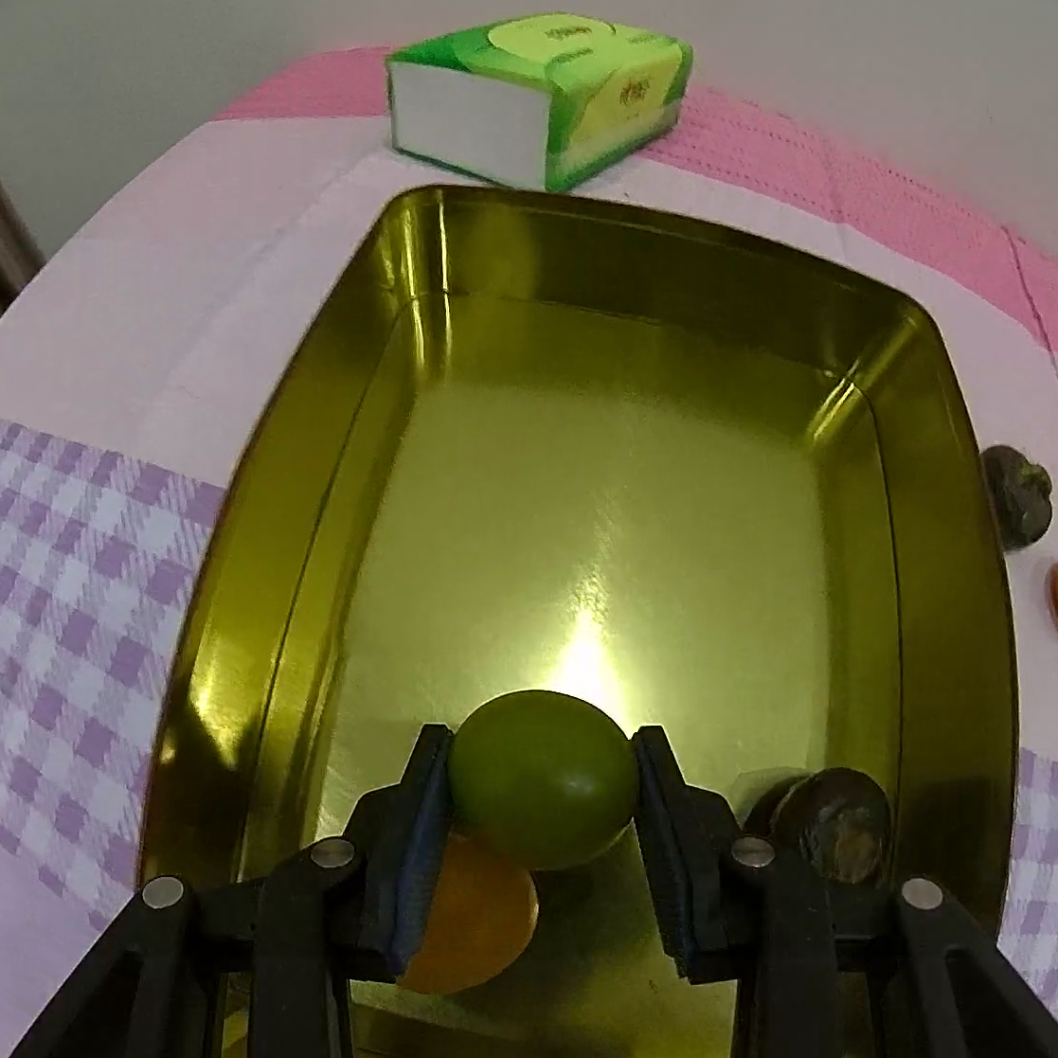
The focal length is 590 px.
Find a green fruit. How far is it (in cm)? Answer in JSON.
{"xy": [539, 767], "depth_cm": 9.7}
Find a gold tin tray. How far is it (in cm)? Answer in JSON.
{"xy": [660, 468], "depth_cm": 16.8}
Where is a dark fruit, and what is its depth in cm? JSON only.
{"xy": [1018, 485], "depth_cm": 15.7}
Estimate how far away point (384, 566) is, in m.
0.152
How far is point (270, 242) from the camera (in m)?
0.199
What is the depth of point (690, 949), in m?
0.063
